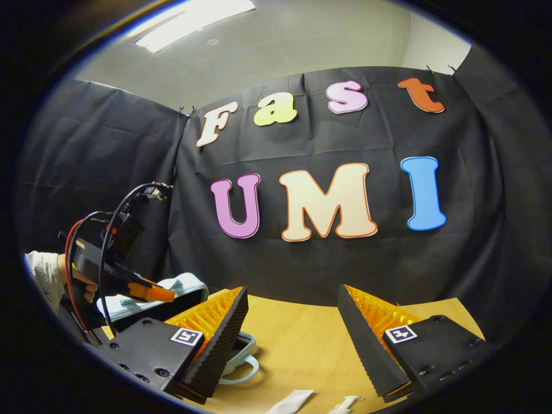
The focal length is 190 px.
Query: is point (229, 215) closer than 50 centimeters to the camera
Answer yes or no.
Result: no
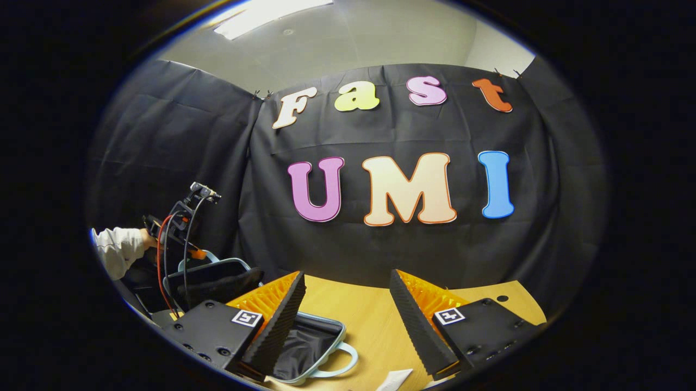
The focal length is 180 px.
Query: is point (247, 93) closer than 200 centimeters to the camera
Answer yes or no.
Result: yes
